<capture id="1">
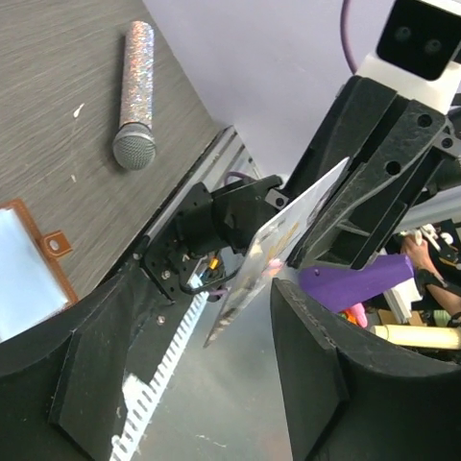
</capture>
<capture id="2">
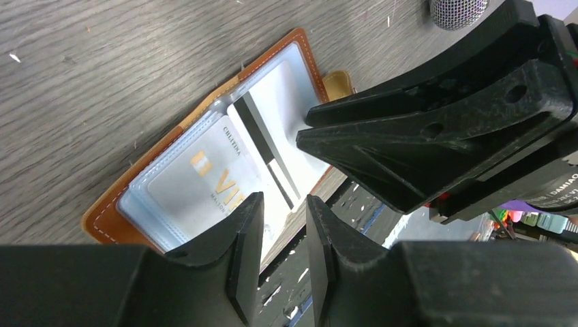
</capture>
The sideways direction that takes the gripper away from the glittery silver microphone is left.
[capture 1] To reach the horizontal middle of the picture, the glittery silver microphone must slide right.
